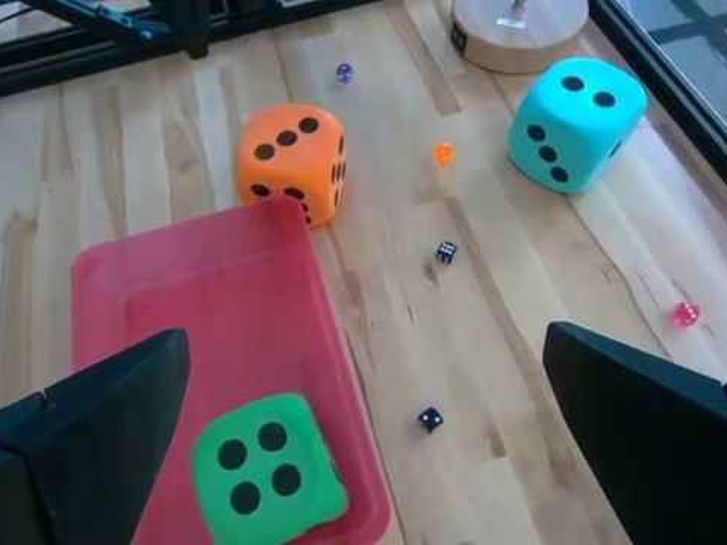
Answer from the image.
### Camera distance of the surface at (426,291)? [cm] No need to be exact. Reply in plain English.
The camera sees the surface at (426,291) at a depth of 42cm.

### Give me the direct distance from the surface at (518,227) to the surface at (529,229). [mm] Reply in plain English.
The real-world distance between the surface at (518,227) and the surface at (529,229) is approximately 9mm.

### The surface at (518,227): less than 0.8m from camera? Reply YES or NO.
YES

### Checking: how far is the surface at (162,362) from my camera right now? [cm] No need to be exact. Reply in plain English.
The estimated depth of the surface at (162,362) from the camera is 9cm.

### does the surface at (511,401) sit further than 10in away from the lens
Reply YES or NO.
YES

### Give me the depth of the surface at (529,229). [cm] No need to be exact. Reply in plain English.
The distance from the camera to the surface at (529,229) is 44cm.

